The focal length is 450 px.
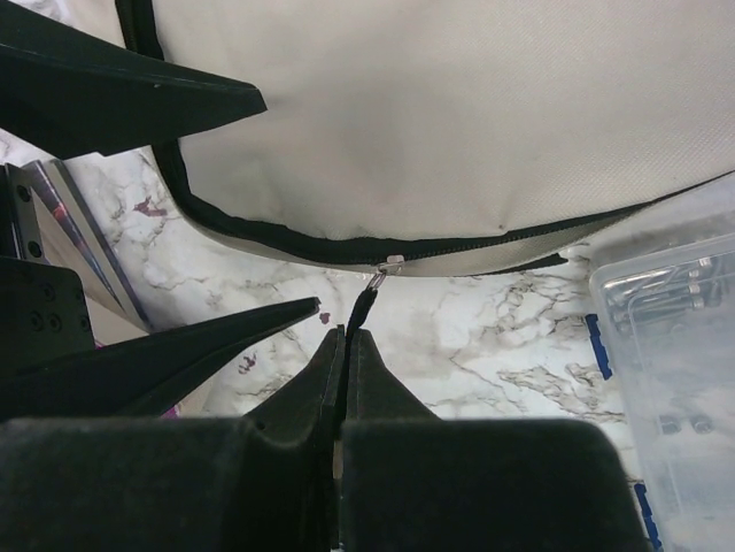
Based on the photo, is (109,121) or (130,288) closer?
(109,121)

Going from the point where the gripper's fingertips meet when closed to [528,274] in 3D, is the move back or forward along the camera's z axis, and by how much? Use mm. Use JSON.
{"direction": "forward", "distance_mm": 112}

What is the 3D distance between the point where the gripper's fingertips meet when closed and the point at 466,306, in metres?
0.146

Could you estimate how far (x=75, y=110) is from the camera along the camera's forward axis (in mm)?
134

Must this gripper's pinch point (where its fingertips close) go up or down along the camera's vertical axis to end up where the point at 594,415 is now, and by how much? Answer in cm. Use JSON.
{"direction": "down", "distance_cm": 6.7}

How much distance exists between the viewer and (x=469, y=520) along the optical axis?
1.12 inches

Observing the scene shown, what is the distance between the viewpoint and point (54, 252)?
0.310 metres

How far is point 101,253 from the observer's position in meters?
0.336

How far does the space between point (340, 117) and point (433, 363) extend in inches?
6.72

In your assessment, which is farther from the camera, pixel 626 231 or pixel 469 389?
pixel 469 389

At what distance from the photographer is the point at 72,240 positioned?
322mm

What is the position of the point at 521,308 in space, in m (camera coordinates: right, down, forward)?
(0.091, 0.018, 0.270)

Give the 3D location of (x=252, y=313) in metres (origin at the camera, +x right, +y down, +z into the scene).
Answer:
(-0.035, 0.010, 0.131)

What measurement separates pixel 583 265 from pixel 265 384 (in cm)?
24.2

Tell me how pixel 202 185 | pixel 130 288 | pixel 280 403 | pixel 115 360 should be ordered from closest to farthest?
pixel 280 403 < pixel 115 360 < pixel 202 185 < pixel 130 288

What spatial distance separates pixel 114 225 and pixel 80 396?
274mm

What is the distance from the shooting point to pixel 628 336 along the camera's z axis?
256 mm

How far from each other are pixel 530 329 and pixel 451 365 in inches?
2.21

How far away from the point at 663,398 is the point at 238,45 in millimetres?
304

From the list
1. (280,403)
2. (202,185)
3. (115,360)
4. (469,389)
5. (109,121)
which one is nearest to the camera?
(280,403)

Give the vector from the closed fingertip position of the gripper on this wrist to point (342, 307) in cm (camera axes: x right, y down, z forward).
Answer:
(-1.3, 0.0, 15.5)

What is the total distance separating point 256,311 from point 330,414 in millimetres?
62

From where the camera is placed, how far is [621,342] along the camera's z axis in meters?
0.259

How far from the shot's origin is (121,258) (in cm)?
34.3

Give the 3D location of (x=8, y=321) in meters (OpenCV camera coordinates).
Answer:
(-0.100, 0.012, 0.122)

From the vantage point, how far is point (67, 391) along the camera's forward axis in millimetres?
97

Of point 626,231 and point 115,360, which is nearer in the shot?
point 115,360
